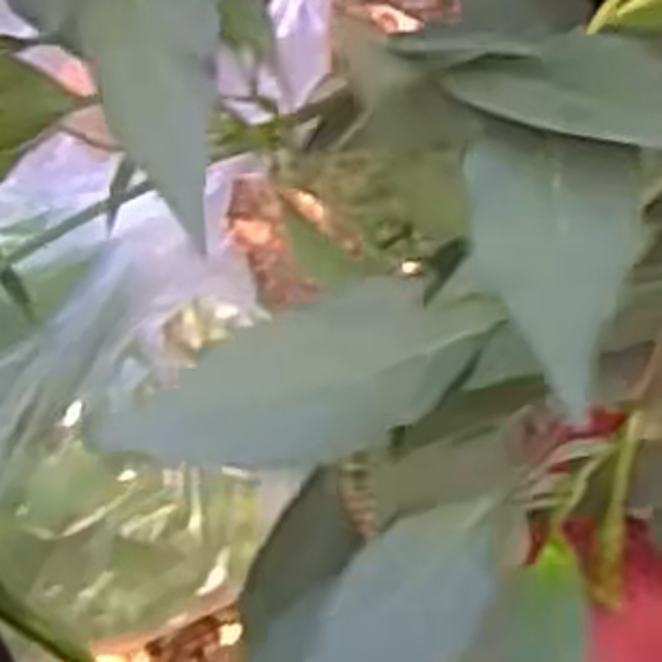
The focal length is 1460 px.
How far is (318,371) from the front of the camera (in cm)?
28.4

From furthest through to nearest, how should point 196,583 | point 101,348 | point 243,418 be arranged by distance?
point 196,583
point 101,348
point 243,418

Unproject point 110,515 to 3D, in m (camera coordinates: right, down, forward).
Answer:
(-0.106, 0.088, 0.718)

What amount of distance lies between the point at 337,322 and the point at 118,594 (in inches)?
19.58

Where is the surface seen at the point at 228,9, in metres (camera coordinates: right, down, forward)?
(-0.022, -0.068, 0.308)

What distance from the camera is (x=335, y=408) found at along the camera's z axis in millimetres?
279

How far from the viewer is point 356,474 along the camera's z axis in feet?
1.043

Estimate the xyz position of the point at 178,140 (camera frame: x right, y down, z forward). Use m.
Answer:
(-0.030, -0.038, 0.287)

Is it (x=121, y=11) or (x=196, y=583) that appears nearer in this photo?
(x=121, y=11)

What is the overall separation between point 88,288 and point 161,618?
0.224 meters

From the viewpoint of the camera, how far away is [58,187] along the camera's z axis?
64.9cm

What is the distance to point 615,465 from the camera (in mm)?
316

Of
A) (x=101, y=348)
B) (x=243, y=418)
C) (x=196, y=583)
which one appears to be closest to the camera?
(x=243, y=418)

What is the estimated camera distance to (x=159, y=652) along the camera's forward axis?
35.57 inches

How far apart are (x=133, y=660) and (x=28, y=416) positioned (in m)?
0.282

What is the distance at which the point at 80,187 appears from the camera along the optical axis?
25.52 inches

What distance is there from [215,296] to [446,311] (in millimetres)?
519

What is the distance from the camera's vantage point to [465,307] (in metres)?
0.286

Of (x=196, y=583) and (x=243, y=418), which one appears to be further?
(x=196, y=583)

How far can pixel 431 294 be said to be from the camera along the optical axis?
0.286m

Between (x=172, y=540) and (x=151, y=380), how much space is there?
0.081 m

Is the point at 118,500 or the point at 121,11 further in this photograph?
the point at 118,500

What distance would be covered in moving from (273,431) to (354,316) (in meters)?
0.029
